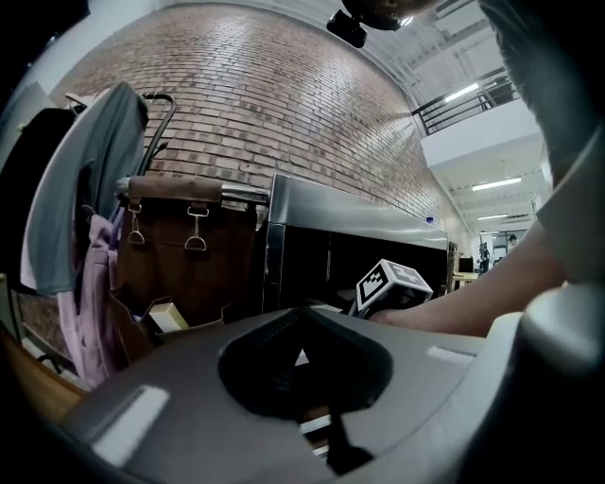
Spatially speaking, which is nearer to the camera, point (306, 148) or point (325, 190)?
point (325, 190)

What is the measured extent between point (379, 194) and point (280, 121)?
0.927 m

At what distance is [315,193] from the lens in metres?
0.224

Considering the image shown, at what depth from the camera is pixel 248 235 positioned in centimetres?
22.4

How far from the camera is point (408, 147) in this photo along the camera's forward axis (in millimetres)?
1573

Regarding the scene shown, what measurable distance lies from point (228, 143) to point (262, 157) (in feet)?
0.620

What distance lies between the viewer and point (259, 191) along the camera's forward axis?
0.667 feet

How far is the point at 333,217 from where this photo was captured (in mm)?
234

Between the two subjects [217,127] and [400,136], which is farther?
[400,136]

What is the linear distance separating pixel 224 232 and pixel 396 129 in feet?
8.007

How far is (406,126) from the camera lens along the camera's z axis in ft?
5.667

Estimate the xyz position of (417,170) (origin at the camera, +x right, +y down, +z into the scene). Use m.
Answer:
(1.645, -0.991, 1.612)

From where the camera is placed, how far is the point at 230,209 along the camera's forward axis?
207 millimetres

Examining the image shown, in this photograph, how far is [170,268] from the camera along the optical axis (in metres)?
0.165

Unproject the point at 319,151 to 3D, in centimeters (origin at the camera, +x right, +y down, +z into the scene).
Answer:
(11.0, -56.5, 83.2)

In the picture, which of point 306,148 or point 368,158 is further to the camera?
point 368,158

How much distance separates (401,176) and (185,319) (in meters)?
1.913

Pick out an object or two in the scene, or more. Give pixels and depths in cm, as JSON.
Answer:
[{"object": "brown bag", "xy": [183, 245], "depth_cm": 17.3}]
